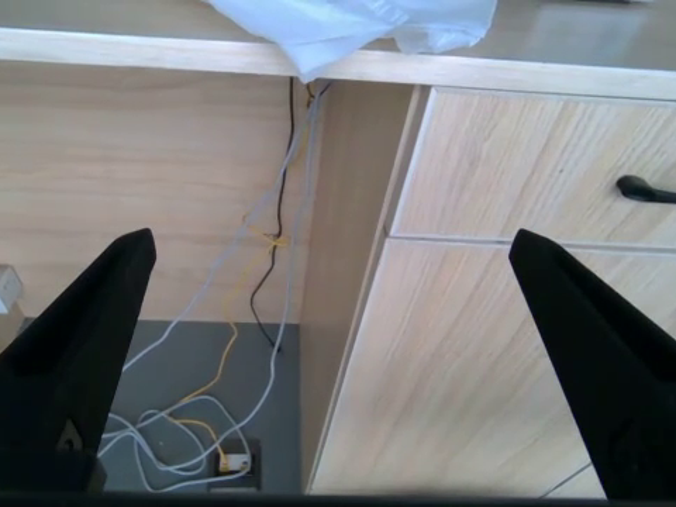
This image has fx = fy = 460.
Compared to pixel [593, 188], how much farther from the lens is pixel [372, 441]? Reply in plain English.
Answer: 33.5 cm farther.
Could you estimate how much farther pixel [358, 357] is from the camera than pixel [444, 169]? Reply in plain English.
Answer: 17.3 cm farther.
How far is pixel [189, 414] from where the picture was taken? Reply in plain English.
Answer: 110.0 cm, roughly.
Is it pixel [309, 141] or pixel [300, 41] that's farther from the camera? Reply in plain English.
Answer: Pixel [309, 141] is the more distant one.
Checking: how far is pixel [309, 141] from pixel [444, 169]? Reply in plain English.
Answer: About 57.9 cm, straight-line.
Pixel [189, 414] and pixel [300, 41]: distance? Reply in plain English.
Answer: Around 105.4 cm, point to point.
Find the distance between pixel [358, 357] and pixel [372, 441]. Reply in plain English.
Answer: That's roughly 24.6 cm.
